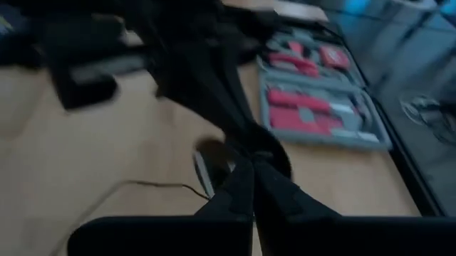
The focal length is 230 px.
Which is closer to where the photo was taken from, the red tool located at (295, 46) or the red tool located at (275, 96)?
red tool located at (275, 96)

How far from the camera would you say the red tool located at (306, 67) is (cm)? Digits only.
42.7

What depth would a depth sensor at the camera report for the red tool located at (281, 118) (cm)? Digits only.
33.7

